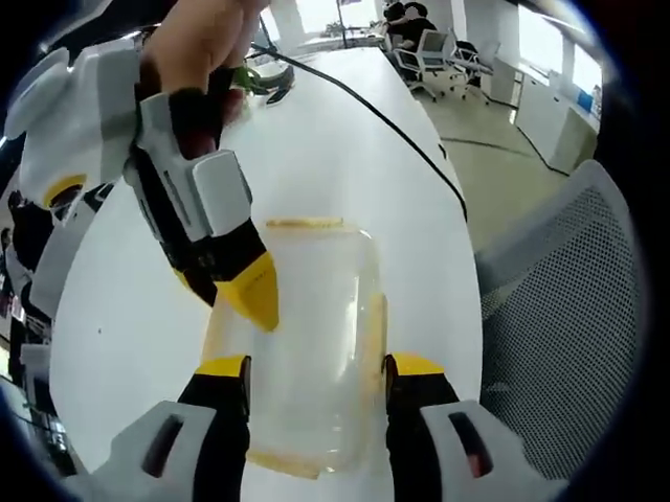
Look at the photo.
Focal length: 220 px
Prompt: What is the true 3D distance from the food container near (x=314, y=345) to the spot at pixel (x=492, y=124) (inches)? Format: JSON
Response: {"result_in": 103.8}

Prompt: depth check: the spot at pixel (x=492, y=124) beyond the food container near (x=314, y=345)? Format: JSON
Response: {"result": true}

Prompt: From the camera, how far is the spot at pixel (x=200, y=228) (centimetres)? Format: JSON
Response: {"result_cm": 7.2}

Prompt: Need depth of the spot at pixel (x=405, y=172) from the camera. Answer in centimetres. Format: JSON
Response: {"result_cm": 28.8}

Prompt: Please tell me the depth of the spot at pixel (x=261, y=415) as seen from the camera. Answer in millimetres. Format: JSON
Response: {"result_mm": 162}

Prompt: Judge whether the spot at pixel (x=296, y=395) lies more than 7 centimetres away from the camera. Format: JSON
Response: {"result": true}

